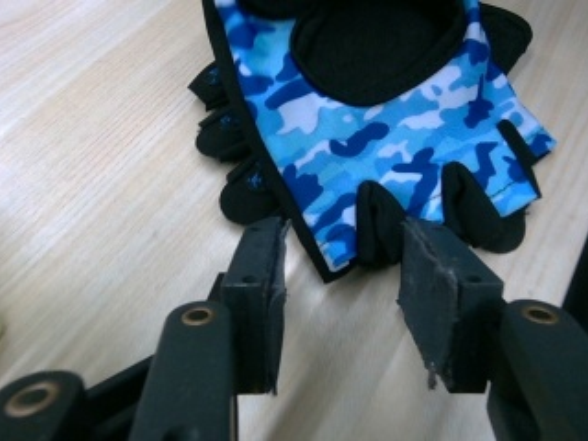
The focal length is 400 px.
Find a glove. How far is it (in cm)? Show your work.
Position in the image: (388, 131)
Endpoints: (197, 140), (552, 140)
Apparent size = 552 - 197 = 355 px
Real size ≈ 11.9 cm
Depth = focal length × real size / apparent size = 400 × 11.9 / 355 = 13.4 cm
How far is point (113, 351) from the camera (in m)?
0.108
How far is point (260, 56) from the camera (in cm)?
11.7
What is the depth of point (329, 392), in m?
0.102
